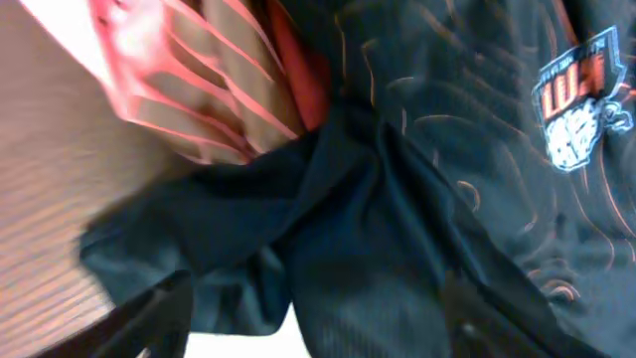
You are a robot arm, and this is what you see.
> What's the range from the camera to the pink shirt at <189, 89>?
In camera coordinates, the pink shirt at <189, 89> has a depth of 12.6 cm.
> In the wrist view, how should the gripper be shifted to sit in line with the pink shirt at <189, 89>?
The lateral and vertical move bringing the gripper in line with the pink shirt at <189, 89> is 5.0 cm left and 5.0 cm up.
